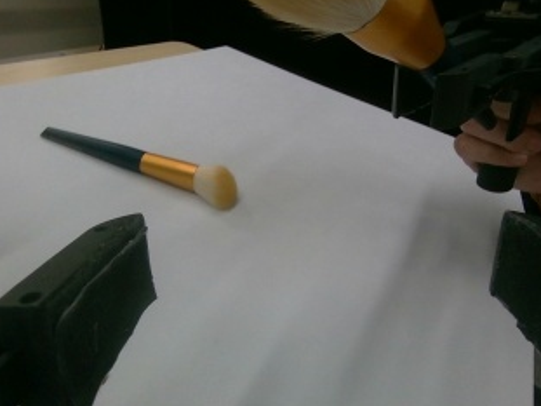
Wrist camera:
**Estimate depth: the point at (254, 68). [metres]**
About 0.570 m.

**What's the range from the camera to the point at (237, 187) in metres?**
Its depth is about 0.296 m.

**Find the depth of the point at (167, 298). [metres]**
I'd say 0.217 m.

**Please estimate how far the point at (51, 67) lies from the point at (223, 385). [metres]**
It comes to 0.464 m.

